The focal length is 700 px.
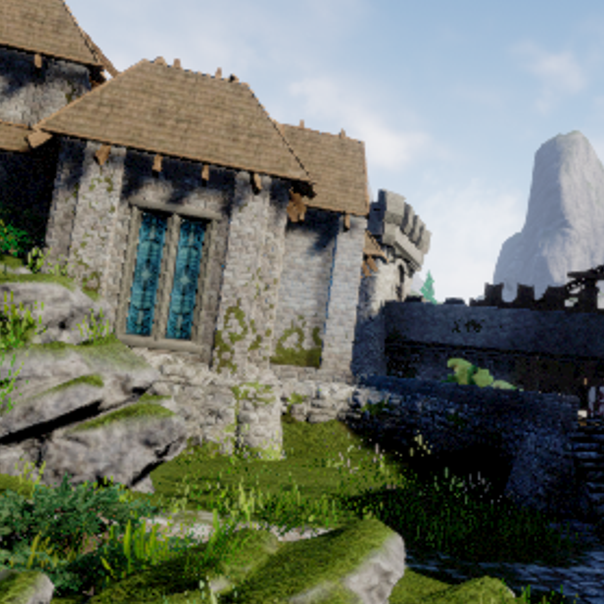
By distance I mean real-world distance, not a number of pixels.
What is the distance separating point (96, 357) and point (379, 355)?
31.9 metres

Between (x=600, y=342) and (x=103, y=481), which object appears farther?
(x=600, y=342)

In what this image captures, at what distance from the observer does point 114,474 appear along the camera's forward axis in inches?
494

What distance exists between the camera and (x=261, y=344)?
798 inches

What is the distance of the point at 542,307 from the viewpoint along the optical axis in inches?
1627

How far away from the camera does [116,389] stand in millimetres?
13208

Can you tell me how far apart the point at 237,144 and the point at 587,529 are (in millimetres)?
13988

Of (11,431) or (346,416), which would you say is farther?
(346,416)

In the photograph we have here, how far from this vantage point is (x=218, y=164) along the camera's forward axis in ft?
65.3

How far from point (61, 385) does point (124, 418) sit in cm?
114

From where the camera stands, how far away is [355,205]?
23810 mm

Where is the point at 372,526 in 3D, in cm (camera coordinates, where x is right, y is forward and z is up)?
(77, 716, -234)

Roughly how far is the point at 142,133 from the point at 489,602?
15890 millimetres

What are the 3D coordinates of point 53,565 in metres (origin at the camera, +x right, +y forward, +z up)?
(-2.16, 6.78, -2.39)

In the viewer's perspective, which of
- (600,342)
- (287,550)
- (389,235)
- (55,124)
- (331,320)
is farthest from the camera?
(389,235)

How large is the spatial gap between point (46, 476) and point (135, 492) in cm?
163

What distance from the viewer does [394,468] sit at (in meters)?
18.5

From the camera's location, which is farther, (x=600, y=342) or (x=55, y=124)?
(x=600, y=342)

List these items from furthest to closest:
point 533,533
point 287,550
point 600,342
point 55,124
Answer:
point 600,342, point 55,124, point 533,533, point 287,550

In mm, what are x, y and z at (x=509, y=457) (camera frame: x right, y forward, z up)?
(5235, 16719, -3913)

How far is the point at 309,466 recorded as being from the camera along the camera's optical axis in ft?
58.8

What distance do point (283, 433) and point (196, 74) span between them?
1104 centimetres

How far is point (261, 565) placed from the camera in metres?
6.48
